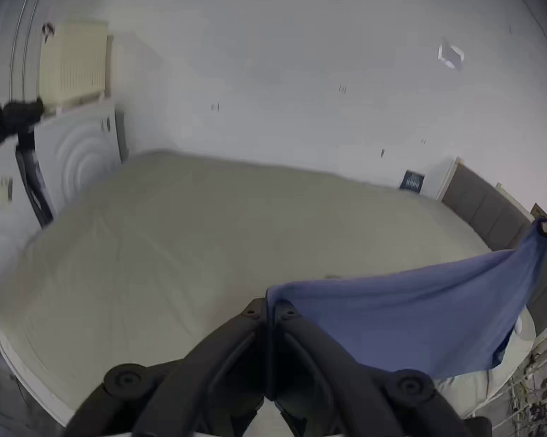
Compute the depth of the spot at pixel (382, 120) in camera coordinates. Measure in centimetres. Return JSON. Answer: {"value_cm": 92.9}
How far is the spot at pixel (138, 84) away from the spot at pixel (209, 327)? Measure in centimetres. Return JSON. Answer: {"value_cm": 127.1}
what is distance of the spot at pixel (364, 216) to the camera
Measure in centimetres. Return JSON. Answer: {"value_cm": 73.9}
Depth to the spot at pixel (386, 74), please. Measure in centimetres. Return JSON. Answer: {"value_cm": 77.5}
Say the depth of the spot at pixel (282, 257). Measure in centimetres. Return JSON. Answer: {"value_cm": 50.3}
